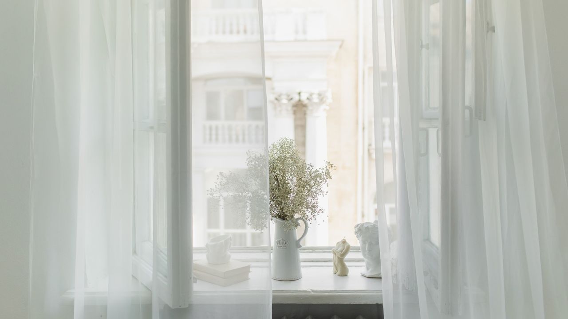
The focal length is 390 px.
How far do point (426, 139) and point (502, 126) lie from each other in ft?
0.57

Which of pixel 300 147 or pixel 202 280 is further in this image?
pixel 300 147

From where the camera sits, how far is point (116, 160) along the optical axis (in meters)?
1.01

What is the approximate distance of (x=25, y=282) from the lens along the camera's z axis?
3.89 ft

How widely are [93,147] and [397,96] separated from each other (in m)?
0.79

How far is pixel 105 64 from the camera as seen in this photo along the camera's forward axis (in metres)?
1.03

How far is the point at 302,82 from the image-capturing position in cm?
379

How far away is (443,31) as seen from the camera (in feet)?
3.11

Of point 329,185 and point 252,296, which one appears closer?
point 252,296

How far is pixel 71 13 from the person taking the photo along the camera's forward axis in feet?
3.42

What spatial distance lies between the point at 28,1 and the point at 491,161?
1.37 m

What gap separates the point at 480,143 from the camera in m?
0.97

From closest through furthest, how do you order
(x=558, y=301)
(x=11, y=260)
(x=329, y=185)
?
(x=558, y=301)
(x=11, y=260)
(x=329, y=185)

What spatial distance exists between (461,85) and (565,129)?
0.38 meters

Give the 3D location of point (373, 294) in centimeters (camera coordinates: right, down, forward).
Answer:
(26, 39, 114)

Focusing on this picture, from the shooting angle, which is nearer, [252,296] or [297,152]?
[252,296]

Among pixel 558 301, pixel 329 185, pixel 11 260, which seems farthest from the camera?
pixel 329 185

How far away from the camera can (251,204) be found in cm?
98

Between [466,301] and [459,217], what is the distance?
0.67 ft

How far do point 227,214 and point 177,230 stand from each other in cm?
14

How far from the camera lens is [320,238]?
3654mm

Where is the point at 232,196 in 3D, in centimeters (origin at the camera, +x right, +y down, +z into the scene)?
(-13, 9, 99)

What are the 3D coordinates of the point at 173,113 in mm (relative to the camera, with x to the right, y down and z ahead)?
(-280, -117, 998)
